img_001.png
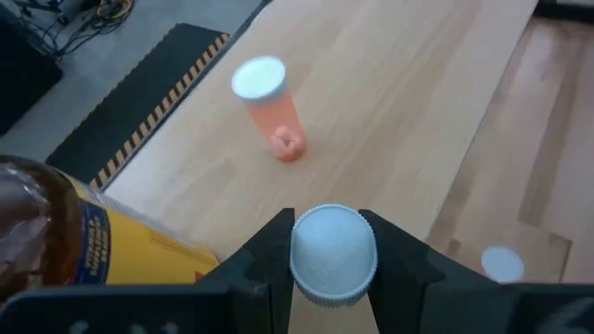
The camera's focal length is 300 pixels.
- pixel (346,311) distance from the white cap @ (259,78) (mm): 114
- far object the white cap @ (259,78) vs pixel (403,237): white cap @ (259,78)
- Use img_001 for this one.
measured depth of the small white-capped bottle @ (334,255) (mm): 84
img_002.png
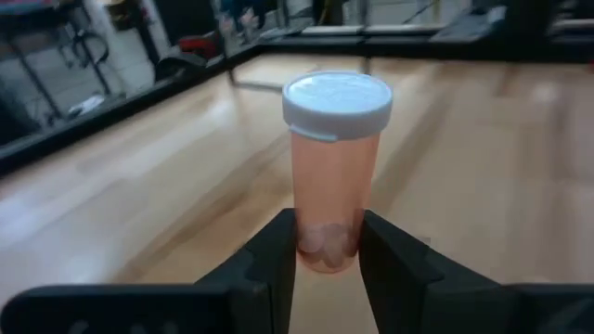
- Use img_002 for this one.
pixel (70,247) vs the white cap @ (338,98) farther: pixel (70,247)
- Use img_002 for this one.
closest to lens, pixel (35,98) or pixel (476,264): pixel (476,264)
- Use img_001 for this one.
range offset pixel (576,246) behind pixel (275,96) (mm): 118
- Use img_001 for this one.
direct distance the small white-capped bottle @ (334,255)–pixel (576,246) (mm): 288
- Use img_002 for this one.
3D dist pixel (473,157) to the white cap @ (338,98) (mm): 169
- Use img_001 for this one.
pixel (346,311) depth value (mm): 140
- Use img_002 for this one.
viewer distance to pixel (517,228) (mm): 148
